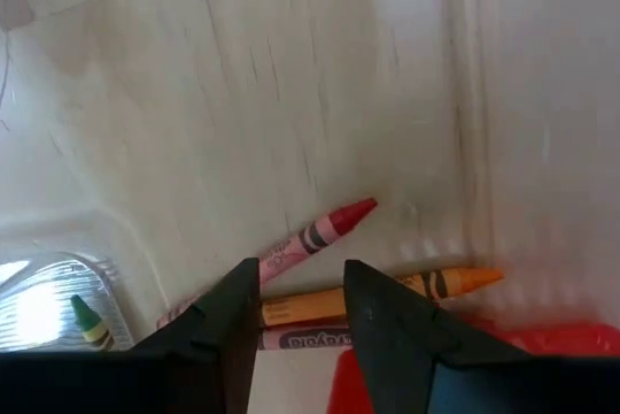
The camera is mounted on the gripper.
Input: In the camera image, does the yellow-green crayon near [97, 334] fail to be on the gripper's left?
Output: no
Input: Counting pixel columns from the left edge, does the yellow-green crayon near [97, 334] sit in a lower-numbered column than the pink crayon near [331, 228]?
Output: yes
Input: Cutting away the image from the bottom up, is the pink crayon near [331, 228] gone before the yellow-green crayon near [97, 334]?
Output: no
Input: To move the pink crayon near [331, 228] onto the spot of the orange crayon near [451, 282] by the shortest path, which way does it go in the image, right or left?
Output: right
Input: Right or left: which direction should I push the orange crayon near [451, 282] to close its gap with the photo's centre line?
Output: left
